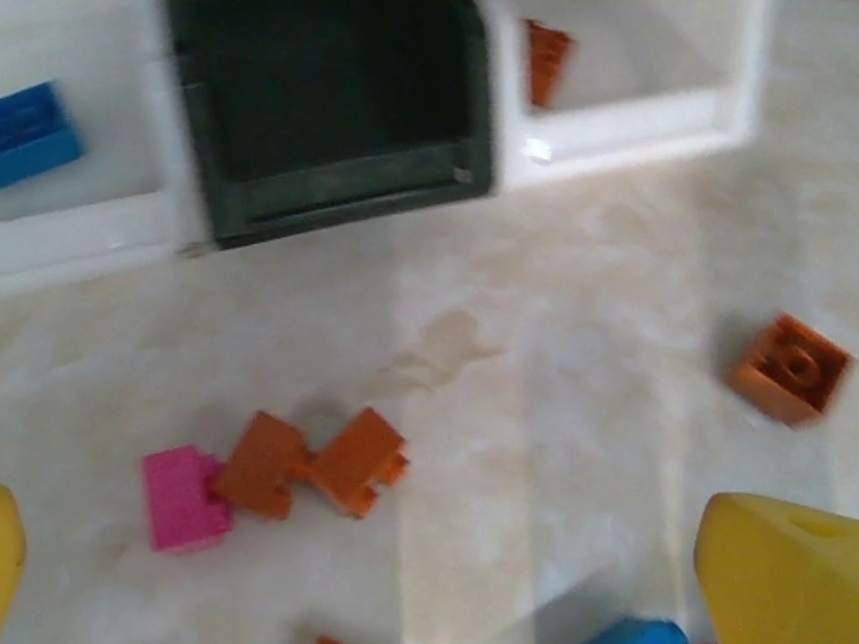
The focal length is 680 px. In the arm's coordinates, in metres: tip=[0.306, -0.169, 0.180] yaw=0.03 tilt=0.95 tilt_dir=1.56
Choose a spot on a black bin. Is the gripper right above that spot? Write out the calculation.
Black bin: pixel (331, 37)
Spot straight below the gripper: (326, 593)
Offset right in the picture ≈ -0.004 m
Offset up in the picture ≈ 0.261 m
Picture right, in the arm's axes = (cos(yaw), sin(yaw)) = (cos(0.03), sin(0.03)) = (1.000, 0.030)
Picture up, in the arm's axes = (-sin(yaw), cos(yaw)) = (-0.030, 1.000)
Move = offset right · picture right + offset up · picture up = -0.004 · (1.000, 0.030) + 0.261 · (-0.030, 1.000) = (-0.012, 0.261) m
Goal = tip + move = (0.306, -0.169) + (-0.012, 0.261) = (0.294, 0.092) m
Distance to move = √((-0.012)² + 0.261²) = 0.261 m
Lined up (within 0.02 m)? 0.261 ≥ 0.02, so no
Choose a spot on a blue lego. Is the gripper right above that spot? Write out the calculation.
Blue lego: pixel (19, 135)
Spot straight below the gripper: (326, 593)
Offset right in the picture ≈ -0.140 m
Offset up in the picture ≈ 0.179 m
Picture right, in the arm's axes = (cos(yaw), sin(yaw)) = (cos(0.03), sin(0.03)) = (1.000, 0.030)
Picture up, in the arm's axes = (-sin(yaw), cos(yaw)) = (-0.030, 1.000)
Move = offset right · picture right + offset up · picture up = -0.140 · (1.000, 0.030) + 0.179 · (-0.030, 1.000) = (-0.145, 0.175) m
Goal = tip + move = (0.306, -0.169) + (-0.145, 0.175) = (0.161, 0.006) m
Distance to move = √((-0.145)² + 0.175²) = 0.227 m
Lined up (within 0.02 m)? 0.227 ≥ 0.02, so no
